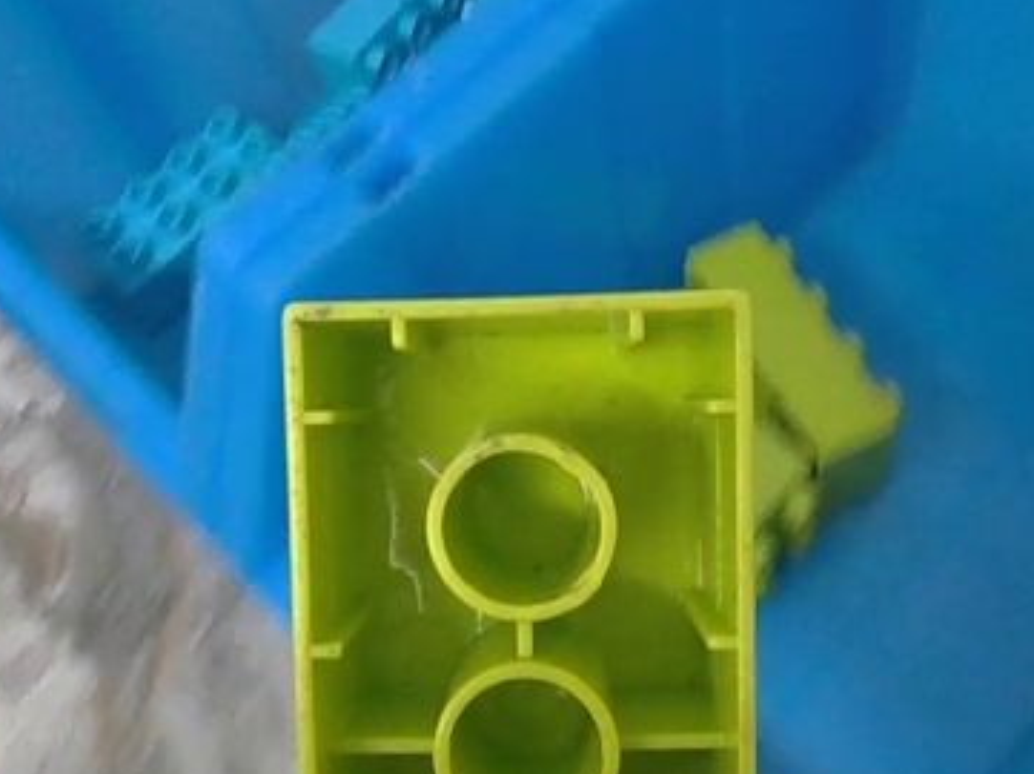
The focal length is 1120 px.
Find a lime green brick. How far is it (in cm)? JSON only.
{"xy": [519, 468], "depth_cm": 8.5}
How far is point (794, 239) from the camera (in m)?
0.31
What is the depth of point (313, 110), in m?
0.36
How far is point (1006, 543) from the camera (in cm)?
25.6
